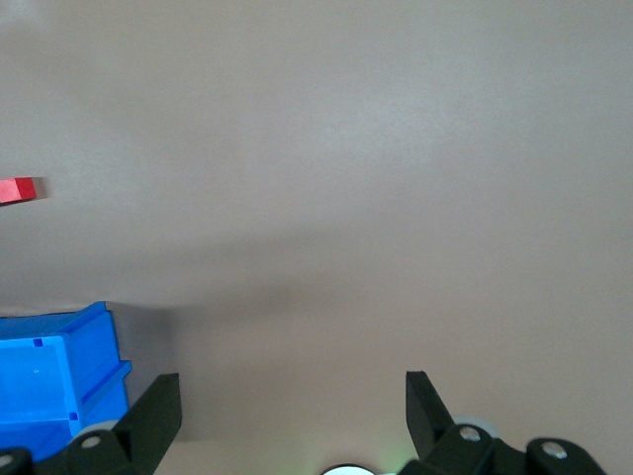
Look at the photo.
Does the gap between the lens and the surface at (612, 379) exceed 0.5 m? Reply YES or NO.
YES.
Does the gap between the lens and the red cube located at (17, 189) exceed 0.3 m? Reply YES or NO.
YES.
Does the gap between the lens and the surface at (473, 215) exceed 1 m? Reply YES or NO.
NO.
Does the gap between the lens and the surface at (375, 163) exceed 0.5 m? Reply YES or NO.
YES.
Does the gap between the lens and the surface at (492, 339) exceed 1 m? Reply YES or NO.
NO.
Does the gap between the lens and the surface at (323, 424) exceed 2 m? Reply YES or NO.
NO.
